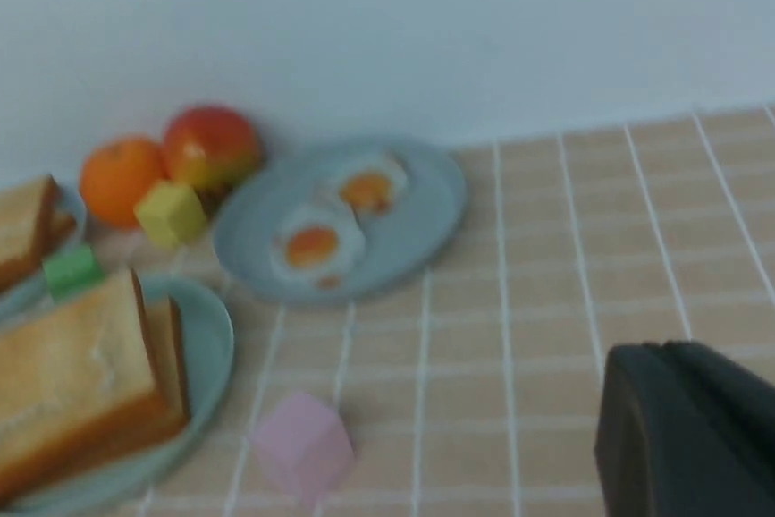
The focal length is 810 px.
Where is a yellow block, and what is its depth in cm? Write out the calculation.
Pixel: (170, 211)
Opposite edges: (156, 184), (184, 243)
Size in the image = sqrt((184 - 156)**2 + (243 - 184)**2) = 65 px
Physical size ~ 5.0 cm
Depth = focal length * physical size / size in the image = 810 * 5.0 / 65 = 62.3 cm
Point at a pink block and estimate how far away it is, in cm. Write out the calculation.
Pixel: (301, 442)
Opposite edges: (271, 414), (338, 481)
Size in the image = sqrt((338 - 271)**2 + (481 - 414)**2) = 95 px
Physical size ~ 4.8 cm
Depth = focal length * physical size / size in the image = 810 * 4.8 / 95 = 40.9 cm
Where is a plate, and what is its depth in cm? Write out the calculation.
Pixel: (408, 233)
Opposite edges: (220, 264), (464, 178)
Size in the image = sqrt((464 - 220)**2 + (264 - 178)**2) = 259 px
Physical size ~ 18.5 cm
Depth = focal length * physical size / size in the image = 810 * 18.5 / 259 = 57.9 cm
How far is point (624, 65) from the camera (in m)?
0.594
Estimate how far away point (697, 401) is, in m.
0.083
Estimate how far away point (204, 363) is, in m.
0.501
